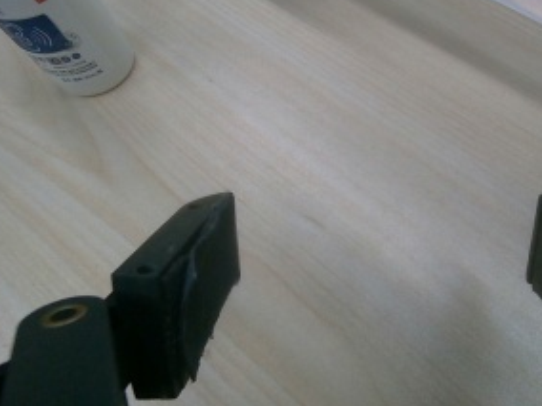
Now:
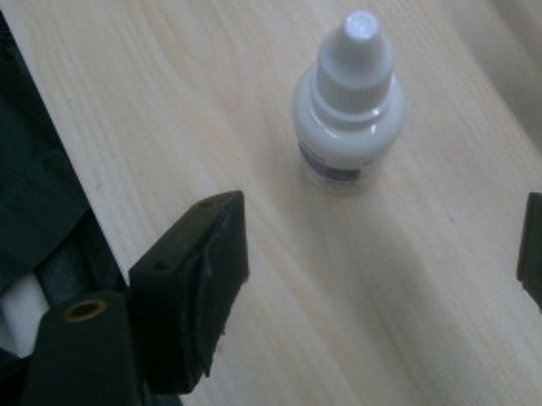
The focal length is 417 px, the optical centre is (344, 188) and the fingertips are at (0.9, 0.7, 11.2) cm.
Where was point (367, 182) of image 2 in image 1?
[118, 72]
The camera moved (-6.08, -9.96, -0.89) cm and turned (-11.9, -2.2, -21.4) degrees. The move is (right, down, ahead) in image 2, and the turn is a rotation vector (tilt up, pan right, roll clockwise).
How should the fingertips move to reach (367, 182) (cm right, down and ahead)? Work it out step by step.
In image 1: (118, 72)
Lens distortion: small
With the camera's turn undone = (118, 72) rotated by (11.9, 2.2, 21.4) degrees = (195, -105)
Parallax in y = -105 - 182 = -287 px
Pixels from centre = -105 - 188 = -293 px
Depth = (focal length · move down - pixels from centre · move ahead) / parallax = (417 · (-9.96) - (-293) · (-0.89)) / (-287) = (-4153.32 - 260.77) / (-287) = -4414.09 / (-287) = 15.4 cm
Right of the camera = (x - centre x) · depth / focal length = (367 - 344) · 15.4 / 417 = 0.8 cm
Down from the camera = (y - centre y) · depth / focal length = (182 - 188) · 15.4 / 417 = -0.2 cm
Offset = (right, down, depth) - fingertips = (0.8, -0.2, 15.4) - (0.9, 0.7, 11.2) = (-0.1, -0.9, 4.2) cm
Between the fingers? no
